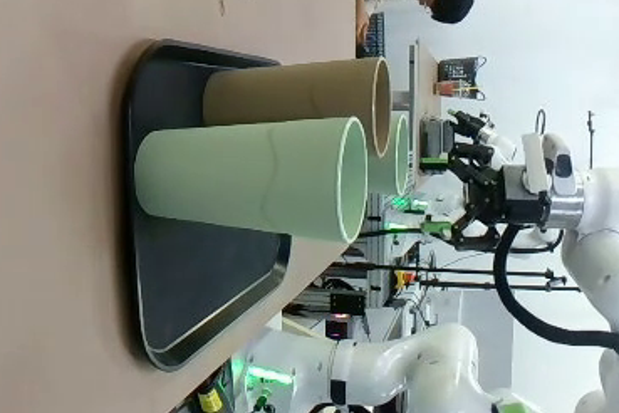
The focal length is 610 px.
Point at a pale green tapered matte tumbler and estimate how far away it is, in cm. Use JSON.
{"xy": [280, 175], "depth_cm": 37.1}
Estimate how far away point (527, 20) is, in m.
3.140
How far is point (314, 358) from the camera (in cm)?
96.2
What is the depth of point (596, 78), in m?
3.142
